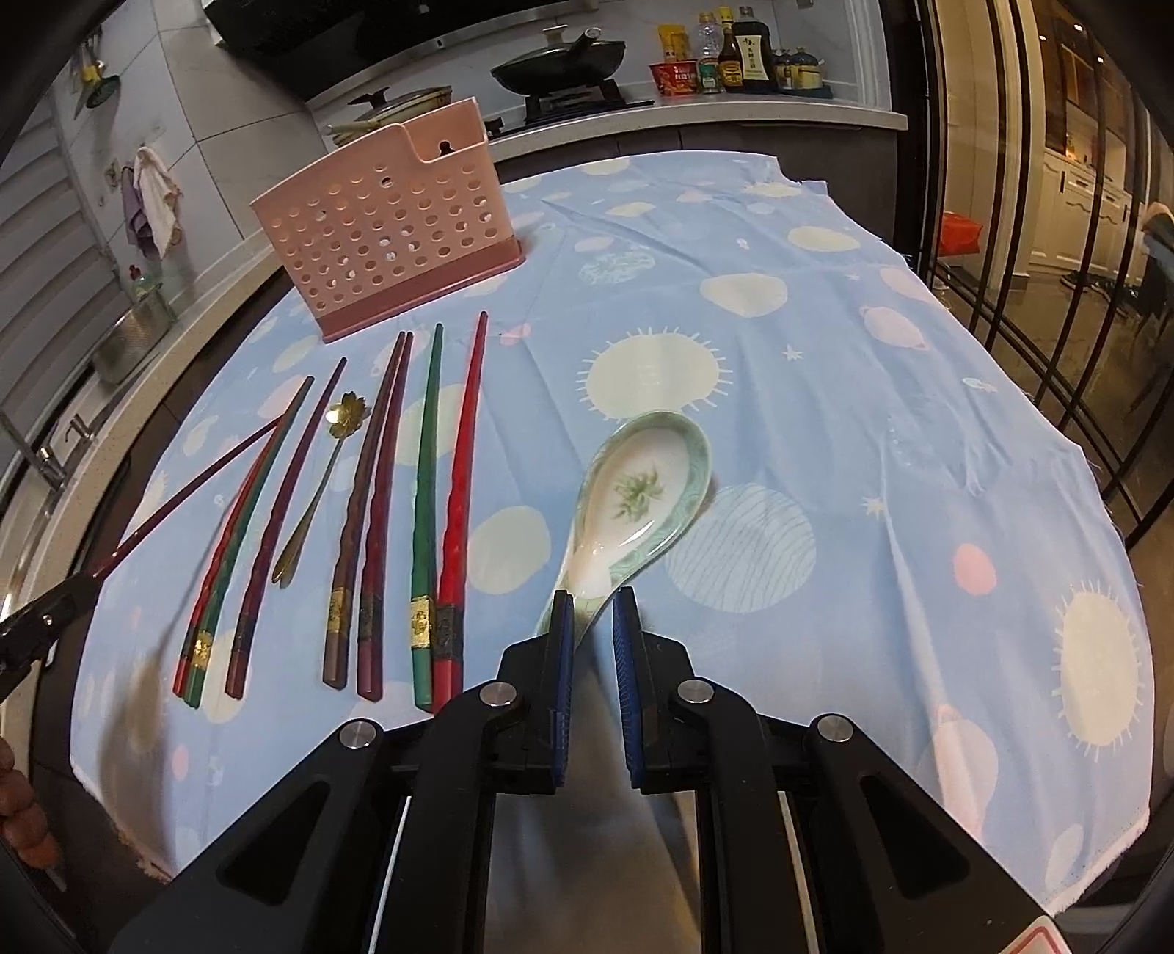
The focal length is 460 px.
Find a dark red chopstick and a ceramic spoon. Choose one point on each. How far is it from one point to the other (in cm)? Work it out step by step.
Dark red chopstick: pixel (368, 664), depth ~ 13.5 cm
Ceramic spoon: pixel (646, 485), depth ~ 15.0 cm
Offset in the image plane ~ 11.2 cm
Depth offset = 15.0 - 13.5 = 1.5 cm
Distance = sqrt(offset in the image plane**2 + depth offset**2) = sqrt(11.2**2 + 1.5**2) = 11.3 cm
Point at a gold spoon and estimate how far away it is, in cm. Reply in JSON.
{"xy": [344, 415], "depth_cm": 22.4}
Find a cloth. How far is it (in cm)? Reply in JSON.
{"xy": [902, 555], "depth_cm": 12.0}
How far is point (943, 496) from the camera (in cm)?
12.8
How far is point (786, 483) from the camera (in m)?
0.148
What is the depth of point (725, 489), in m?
0.152
